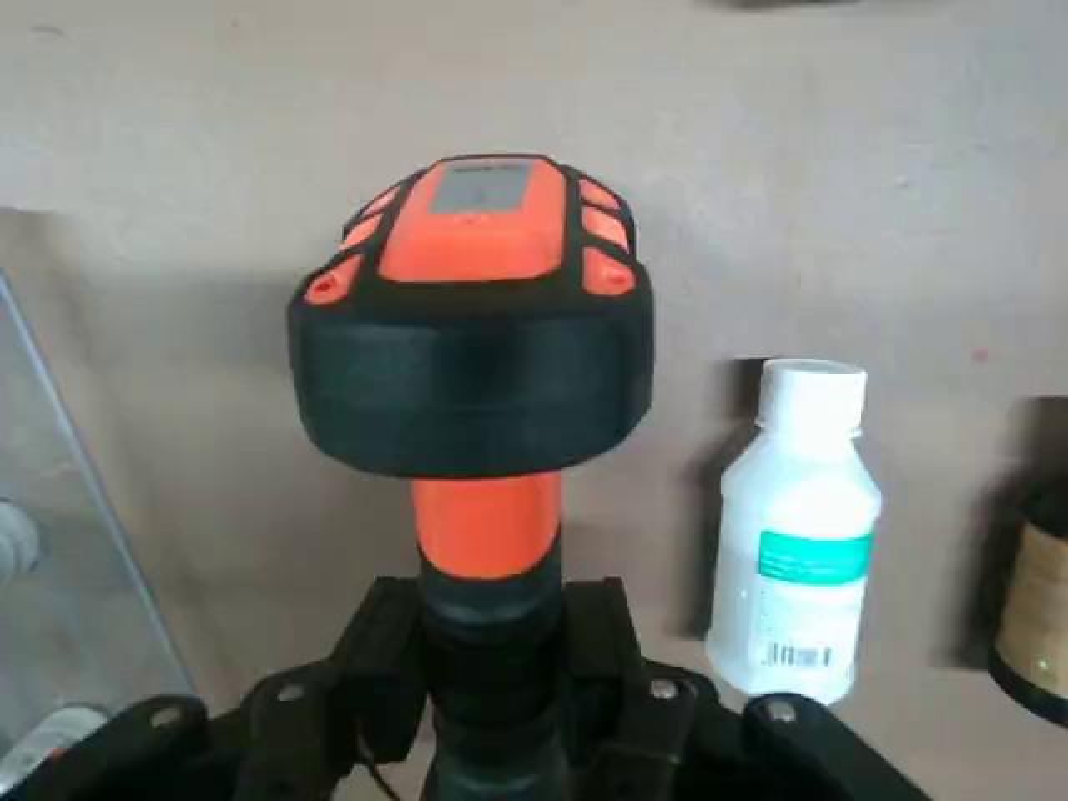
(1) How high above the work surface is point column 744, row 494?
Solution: 3.0 centimeters.
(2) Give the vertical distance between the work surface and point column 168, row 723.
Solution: 13.0 centimeters.
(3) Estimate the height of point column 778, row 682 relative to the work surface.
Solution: 4.2 centimeters.
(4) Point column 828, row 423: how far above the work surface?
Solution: 3.2 centimeters.
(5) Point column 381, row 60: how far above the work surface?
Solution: 0.0 centimeters.
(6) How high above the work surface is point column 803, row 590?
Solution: 4.2 centimeters.
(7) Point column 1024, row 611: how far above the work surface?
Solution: 2.2 centimeters.
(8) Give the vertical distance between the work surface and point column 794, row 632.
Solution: 4.2 centimeters.
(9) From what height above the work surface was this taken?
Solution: 20.8 centimeters.
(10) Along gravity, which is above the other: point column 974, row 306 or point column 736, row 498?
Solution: Point column 736, row 498.
